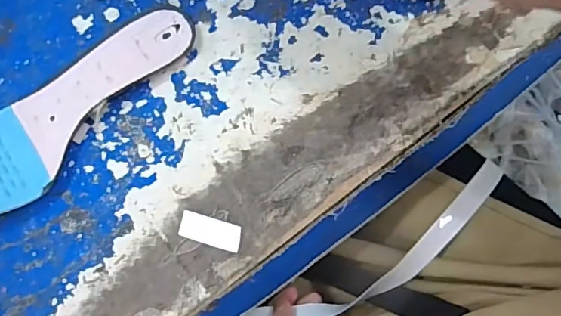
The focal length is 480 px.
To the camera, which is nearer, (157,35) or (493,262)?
(157,35)

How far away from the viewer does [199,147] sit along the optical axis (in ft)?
1.210

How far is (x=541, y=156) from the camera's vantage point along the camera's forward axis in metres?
0.938

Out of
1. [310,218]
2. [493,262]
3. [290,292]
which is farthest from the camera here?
[290,292]

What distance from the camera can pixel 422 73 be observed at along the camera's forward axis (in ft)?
1.185

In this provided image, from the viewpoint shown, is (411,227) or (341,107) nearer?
(341,107)

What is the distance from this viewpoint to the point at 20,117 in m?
0.376

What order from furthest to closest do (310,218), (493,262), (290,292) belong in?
(290,292) → (493,262) → (310,218)

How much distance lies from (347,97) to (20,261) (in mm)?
283

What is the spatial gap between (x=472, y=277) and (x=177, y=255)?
0.254 meters

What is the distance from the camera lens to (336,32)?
371 mm

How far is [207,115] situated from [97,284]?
154 millimetres

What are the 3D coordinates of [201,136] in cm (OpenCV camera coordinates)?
(-6.1, -1.7, 37.0)

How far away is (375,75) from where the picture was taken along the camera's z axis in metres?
0.364

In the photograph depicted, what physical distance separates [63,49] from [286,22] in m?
0.183

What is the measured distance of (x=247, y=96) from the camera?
14.60 inches

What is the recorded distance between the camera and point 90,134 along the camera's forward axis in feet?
1.231

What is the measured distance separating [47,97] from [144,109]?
79 millimetres

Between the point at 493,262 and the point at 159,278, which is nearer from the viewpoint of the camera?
the point at 159,278

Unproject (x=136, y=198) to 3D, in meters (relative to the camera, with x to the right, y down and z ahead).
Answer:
(-0.111, 0.031, 0.368)

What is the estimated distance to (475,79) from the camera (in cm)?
35.7

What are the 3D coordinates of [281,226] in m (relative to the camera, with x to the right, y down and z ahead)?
(0.000, 0.050, 0.356)

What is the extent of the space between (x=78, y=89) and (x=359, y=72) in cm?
21.7
